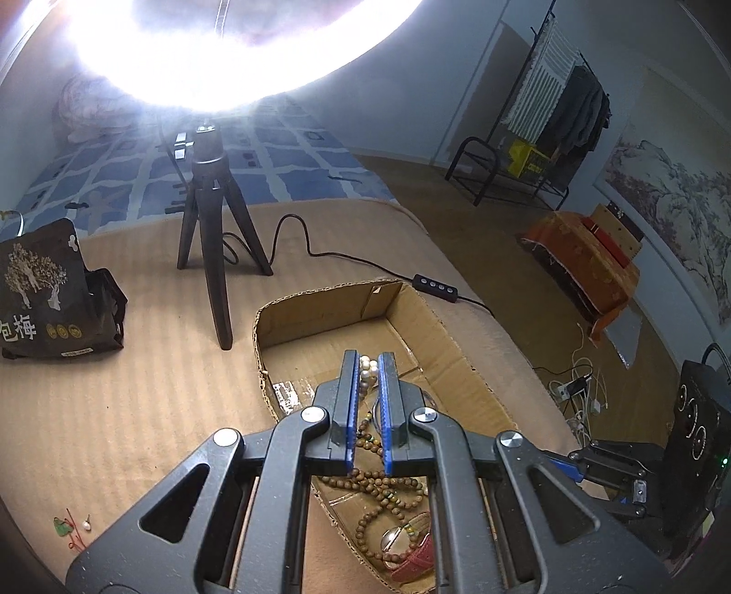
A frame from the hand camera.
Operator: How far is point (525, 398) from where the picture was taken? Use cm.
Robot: Depth: 32.3 centimetres.
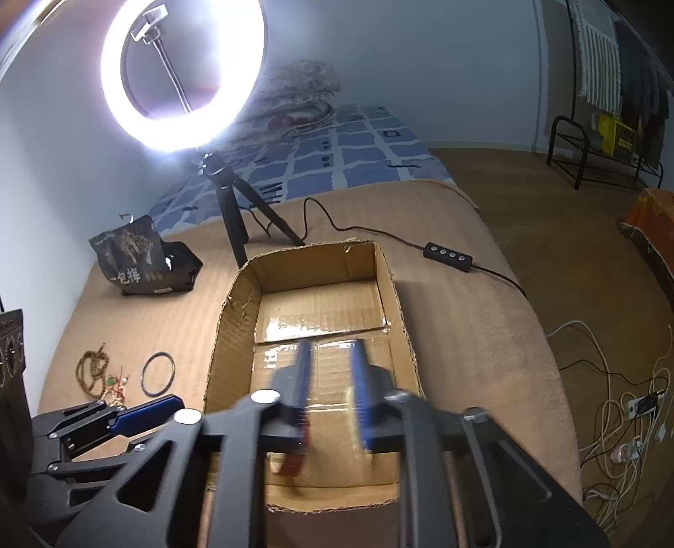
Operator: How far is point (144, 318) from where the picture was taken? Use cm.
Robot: Depth: 37.4 centimetres.
